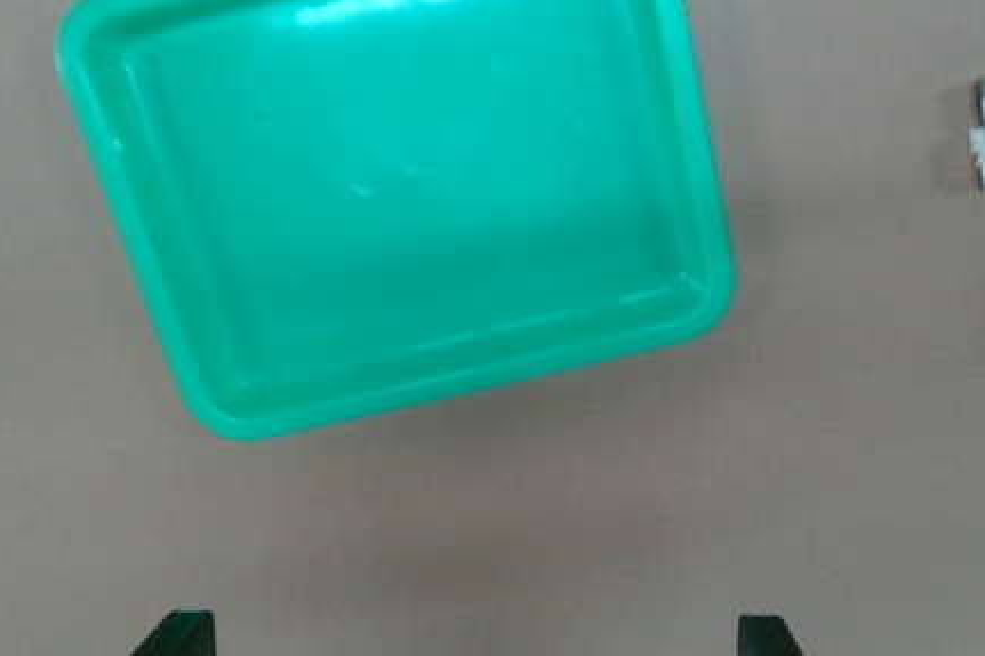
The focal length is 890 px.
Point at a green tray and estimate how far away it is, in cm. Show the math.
Position in the image: (396, 154)
Opposite edges: (115, 221), (699, 87)
Span in pixels = √((699 − 115)² + (221 − 87)²) = 599 px
Physical span ≈ 33.2 cm
Distance = focal length × physical span / span in pixels = 890 × 33.2 / 599 = 49.3 cm
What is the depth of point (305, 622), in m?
0.60
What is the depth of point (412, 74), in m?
0.50
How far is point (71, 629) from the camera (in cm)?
59.7
